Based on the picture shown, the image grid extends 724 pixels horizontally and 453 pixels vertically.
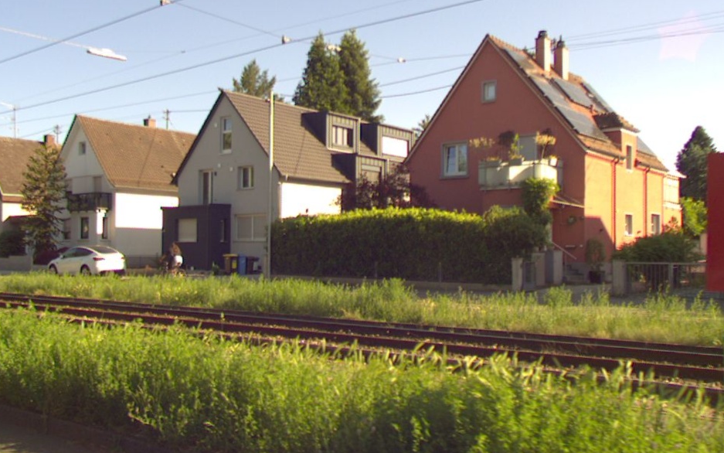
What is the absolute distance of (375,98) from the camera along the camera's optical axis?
65296 mm

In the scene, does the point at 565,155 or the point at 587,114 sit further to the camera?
the point at 587,114

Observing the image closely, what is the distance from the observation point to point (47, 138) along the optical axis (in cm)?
6528

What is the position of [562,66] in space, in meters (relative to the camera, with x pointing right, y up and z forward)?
(9.53, 7.45, 37.85)

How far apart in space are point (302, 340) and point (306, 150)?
32.1 m

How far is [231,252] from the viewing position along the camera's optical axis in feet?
140

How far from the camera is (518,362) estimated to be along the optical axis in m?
10.4

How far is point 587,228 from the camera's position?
30.9m

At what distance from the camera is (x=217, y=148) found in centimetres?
4346

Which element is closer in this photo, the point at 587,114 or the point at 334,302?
the point at 334,302

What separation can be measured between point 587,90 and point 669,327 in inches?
1178

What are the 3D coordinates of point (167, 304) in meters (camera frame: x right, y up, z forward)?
(-4.92, -1.93, 19.08)

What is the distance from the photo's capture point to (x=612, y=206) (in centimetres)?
3321

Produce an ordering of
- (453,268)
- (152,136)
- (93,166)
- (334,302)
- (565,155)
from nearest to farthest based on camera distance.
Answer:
(334,302) < (453,268) < (565,155) < (93,166) < (152,136)

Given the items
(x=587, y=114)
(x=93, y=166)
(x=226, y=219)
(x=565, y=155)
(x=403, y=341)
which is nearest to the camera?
(x=403, y=341)

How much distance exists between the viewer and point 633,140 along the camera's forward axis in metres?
35.4

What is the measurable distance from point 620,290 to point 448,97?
11542mm

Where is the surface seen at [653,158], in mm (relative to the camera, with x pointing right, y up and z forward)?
(13942, 3168, 38401)

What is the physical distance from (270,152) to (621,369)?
25.7 m

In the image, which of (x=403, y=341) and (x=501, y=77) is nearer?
(x=403, y=341)

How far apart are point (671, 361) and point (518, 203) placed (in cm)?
1999

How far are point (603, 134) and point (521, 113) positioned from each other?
441 cm

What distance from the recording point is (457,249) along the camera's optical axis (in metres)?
27.3
